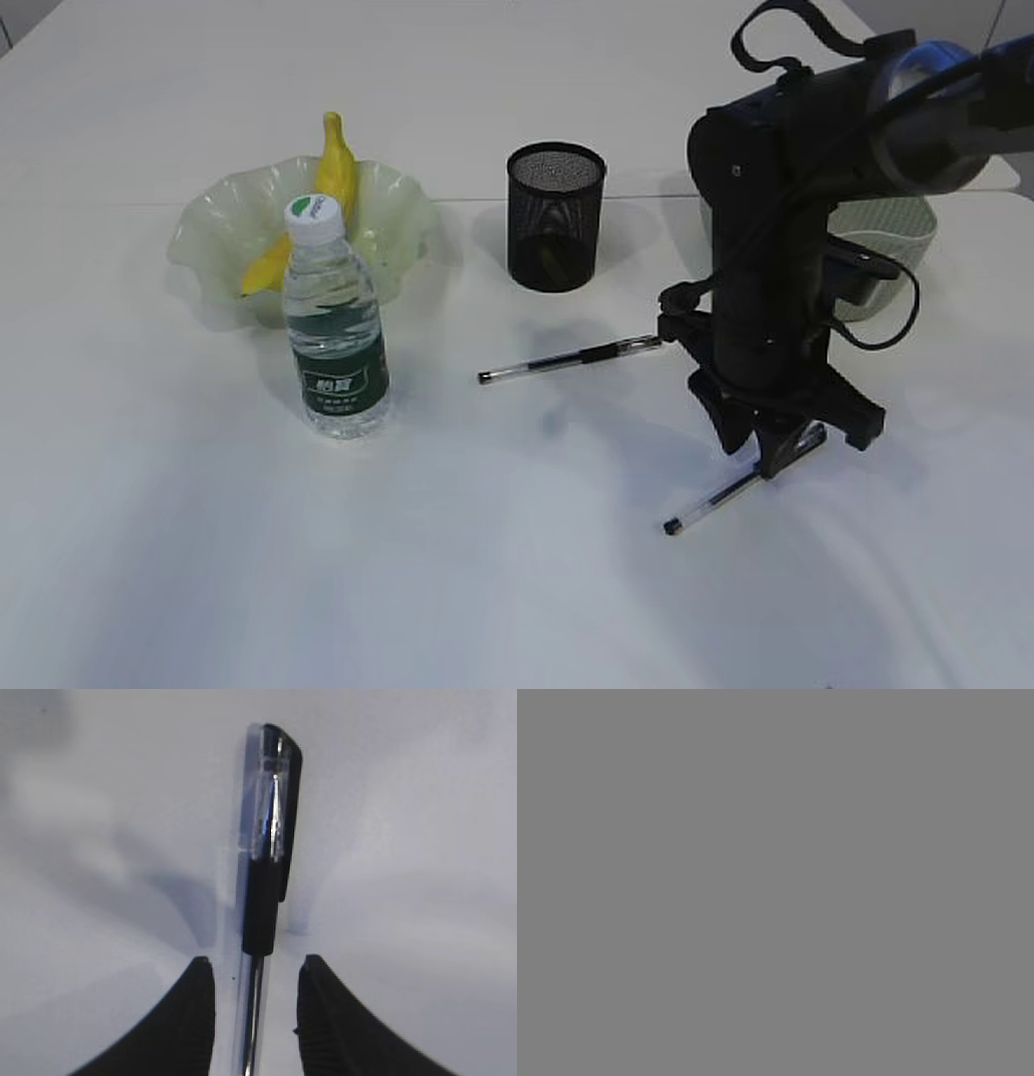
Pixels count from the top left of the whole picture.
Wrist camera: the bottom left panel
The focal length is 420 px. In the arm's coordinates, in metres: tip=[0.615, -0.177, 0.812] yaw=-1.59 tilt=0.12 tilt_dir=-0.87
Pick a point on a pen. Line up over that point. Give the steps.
Pen: pixel (266, 887)
Spot straight below the gripper: (250, 948)
Offset right in the picture ~ 0.005 m
Offset up in the picture ~ 0.019 m
Picture right, in the arm's axes = (cos(yaw), sin(yaw)) = (cos(-1.59), sin(-1.59)) = (-0.019, -1.000)
Picture up, in the arm's axes = (-sin(yaw), cos(yaw)) = (1.000, -0.019)
Move = offset right * picture right + offset up * picture up = 0.005 * (-0.019, -1.000) + 0.019 * (1.000, -0.019) = (0.019, -0.005) m
Target = tip + move = (0.615, -0.177) + (0.019, -0.005) = (0.634, -0.182) m
Distance to move = sqrt(0.019**2 + (-0.005)**2) = 0.01965 m
Already lined up (within 0.02 m)? 0.01965 < 0.02, so yes
